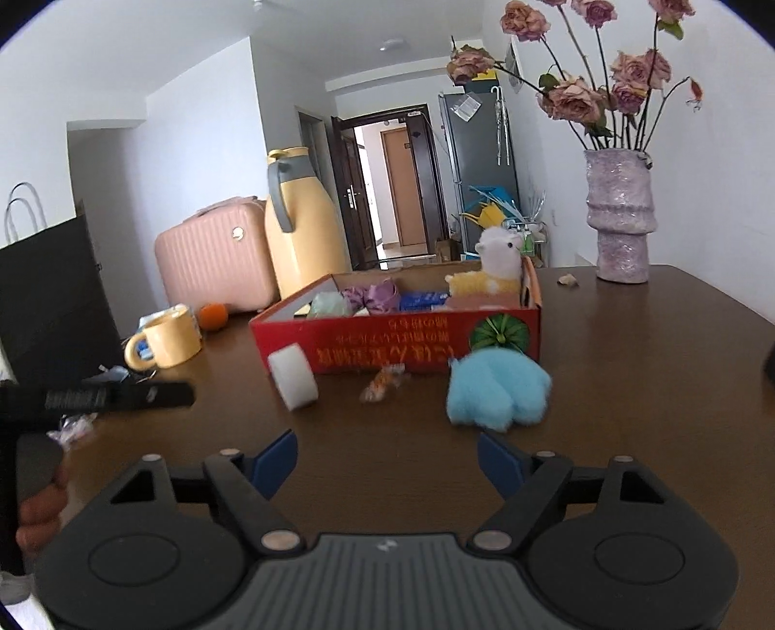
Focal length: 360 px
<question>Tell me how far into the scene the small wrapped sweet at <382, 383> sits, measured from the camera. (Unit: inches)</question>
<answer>Roughly 13.8 in from the viewpoint.</answer>
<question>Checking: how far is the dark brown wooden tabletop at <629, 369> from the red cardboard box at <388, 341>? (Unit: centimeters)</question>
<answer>About 25.3 cm, straight-line.</answer>
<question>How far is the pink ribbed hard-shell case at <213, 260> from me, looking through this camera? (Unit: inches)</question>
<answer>I'd estimate 27.1 in.</answer>
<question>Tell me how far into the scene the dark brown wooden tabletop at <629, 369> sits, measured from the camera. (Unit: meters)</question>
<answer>About 0.308 m from the camera.</answer>
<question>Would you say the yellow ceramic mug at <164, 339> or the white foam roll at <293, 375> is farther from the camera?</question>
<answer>The yellow ceramic mug is more distant.</answer>
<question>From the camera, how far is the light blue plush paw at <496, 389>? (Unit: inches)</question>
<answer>Approximately 10.7 in.</answer>
